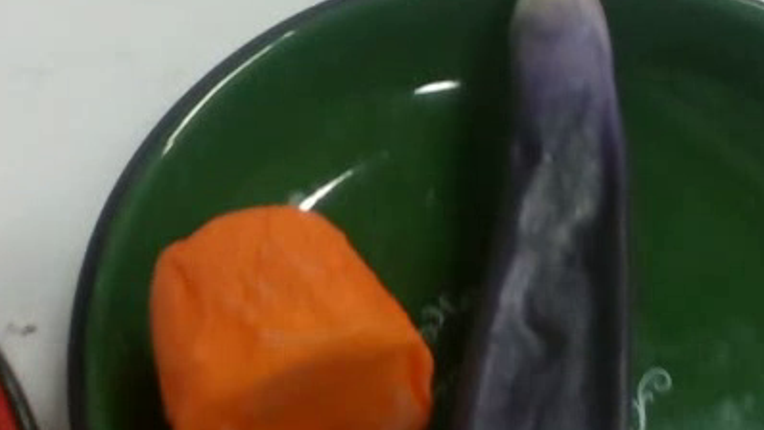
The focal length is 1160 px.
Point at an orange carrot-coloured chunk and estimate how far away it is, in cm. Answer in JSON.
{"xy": [292, 361], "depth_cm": 22.5}
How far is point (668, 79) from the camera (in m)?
0.319
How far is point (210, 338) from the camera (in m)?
0.232
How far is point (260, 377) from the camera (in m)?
0.224
